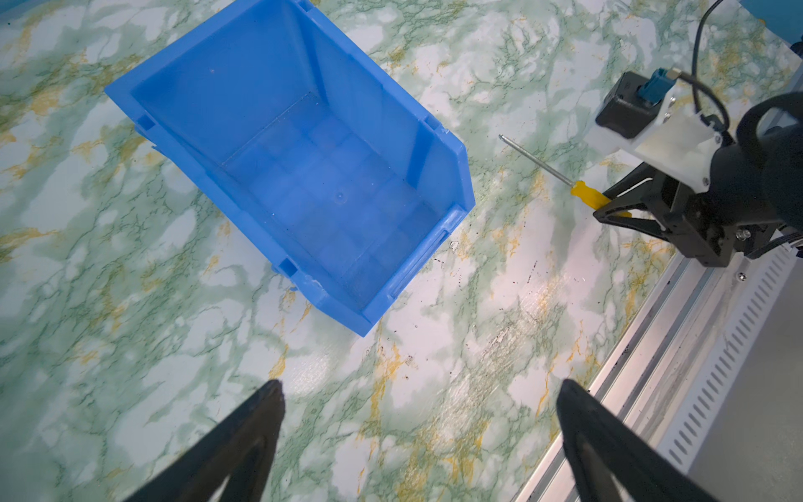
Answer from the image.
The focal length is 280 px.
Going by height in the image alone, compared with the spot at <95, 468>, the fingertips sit higher.
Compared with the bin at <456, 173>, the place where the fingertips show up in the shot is lower.
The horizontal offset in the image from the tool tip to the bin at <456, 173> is 1.4in right.
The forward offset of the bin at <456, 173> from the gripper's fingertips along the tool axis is 6.5in.
